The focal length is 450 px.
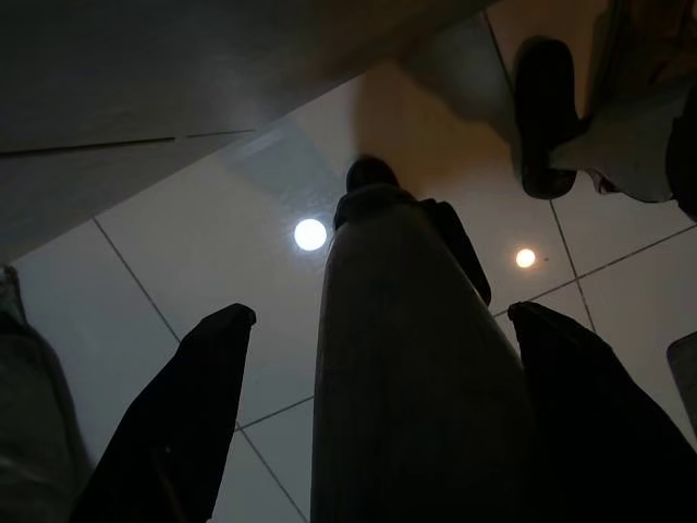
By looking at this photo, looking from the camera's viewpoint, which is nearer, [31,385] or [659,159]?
[659,159]

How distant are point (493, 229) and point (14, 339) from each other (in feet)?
2.248

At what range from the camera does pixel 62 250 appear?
0.583 m

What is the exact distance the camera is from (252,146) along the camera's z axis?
548 millimetres

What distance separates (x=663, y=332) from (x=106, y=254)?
802mm

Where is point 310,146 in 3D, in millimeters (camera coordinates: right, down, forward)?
(-50, -145, 549)

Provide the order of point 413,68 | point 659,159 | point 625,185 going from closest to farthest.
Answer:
1. point 659,159
2. point 625,185
3. point 413,68

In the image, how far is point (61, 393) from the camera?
0.632m

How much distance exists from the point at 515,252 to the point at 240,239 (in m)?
0.373

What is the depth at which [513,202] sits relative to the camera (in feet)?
1.906

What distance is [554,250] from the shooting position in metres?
0.603

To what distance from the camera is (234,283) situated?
23.98 inches

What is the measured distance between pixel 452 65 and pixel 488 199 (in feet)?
0.566

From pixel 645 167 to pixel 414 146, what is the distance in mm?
284

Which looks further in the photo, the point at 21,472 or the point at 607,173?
the point at 21,472

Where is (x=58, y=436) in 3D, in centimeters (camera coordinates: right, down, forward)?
(-43.6, 25.8, 65.6)

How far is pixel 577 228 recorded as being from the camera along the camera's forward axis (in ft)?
1.946

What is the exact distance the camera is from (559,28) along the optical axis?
50.6 cm

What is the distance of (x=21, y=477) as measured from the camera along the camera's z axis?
2.008 feet

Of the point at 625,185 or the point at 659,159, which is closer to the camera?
the point at 659,159

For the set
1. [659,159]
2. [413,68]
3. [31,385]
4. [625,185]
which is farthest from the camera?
[31,385]

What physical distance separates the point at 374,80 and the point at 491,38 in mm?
144

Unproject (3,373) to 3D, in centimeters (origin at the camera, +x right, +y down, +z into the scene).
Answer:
(-48.5, 15.3, 61.5)
